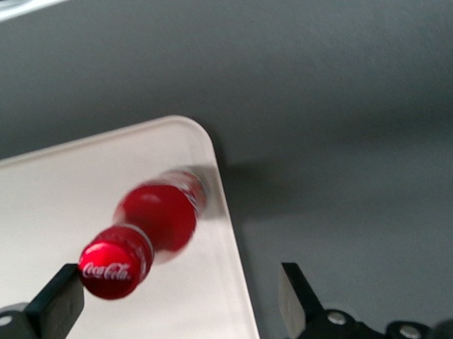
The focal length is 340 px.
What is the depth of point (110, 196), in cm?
32.2
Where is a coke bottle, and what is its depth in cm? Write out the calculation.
Location: (155, 217)
Edges: (117, 208), (167, 258)
Span in the image = √((167 - 117)² + (258 - 208)²) = 71 px
Physical span ≈ 3.9 cm
Depth = focal length × physical span / span in the image = 340 × 3.9 / 71 = 18.7 cm
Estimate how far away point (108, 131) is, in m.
0.321
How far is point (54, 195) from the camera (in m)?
0.328
